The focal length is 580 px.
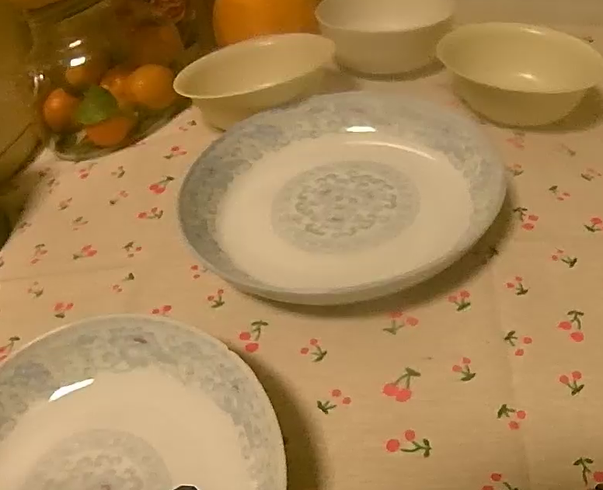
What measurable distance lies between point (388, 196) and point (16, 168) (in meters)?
0.32

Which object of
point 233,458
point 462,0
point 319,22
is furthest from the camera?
point 462,0

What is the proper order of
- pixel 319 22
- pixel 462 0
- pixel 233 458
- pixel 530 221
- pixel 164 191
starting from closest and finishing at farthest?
pixel 233 458, pixel 530 221, pixel 164 191, pixel 319 22, pixel 462 0

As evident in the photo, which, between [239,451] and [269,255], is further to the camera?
[269,255]

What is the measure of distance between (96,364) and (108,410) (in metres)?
0.03

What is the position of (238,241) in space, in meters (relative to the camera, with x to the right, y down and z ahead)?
(-0.035, -0.003, 0.321)

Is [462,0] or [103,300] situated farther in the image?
[462,0]

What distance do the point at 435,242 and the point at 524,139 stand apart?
0.13 m

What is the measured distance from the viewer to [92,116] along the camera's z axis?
0.41 meters

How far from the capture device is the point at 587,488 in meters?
0.19

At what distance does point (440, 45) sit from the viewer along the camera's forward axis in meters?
0.38

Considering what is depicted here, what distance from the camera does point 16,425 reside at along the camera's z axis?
25.0 centimetres

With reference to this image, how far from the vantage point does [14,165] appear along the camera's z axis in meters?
0.44

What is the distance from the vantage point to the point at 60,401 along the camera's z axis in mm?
256

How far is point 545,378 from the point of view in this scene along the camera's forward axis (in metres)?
0.23

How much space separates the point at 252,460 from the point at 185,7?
1.382ft

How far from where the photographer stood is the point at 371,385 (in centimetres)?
24.3

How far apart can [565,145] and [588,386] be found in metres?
0.19

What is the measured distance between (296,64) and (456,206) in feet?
0.62

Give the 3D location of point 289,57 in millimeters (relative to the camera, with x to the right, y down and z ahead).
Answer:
(-13, -144, 431)

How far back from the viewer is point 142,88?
0.43 m

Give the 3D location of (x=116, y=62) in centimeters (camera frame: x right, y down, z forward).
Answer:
(-14.7, -14.6, 42.7)

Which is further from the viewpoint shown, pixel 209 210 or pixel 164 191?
pixel 164 191
